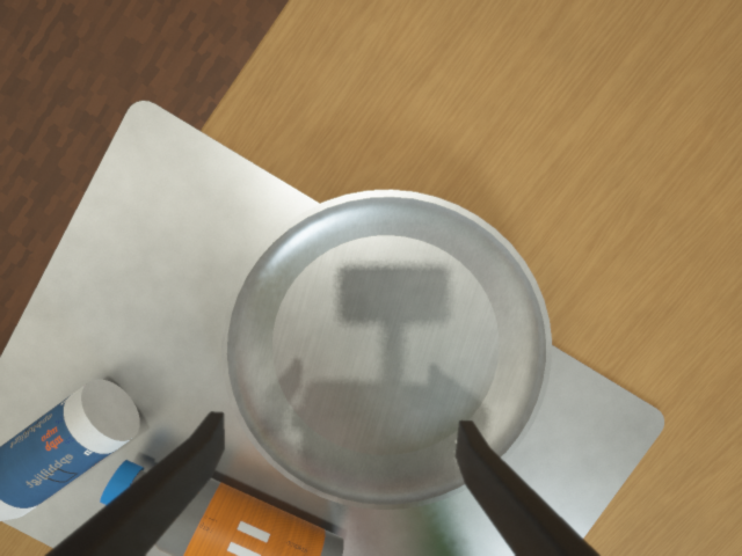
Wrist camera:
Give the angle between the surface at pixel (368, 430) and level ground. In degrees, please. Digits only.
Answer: 0
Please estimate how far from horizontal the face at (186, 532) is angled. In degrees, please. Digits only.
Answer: 15
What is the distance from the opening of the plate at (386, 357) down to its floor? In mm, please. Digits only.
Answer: 20
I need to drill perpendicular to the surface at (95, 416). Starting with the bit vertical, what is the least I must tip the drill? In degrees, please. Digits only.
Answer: 89
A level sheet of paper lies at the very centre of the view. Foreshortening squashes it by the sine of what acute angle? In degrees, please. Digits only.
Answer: 82
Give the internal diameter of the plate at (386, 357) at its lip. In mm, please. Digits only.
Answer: 216
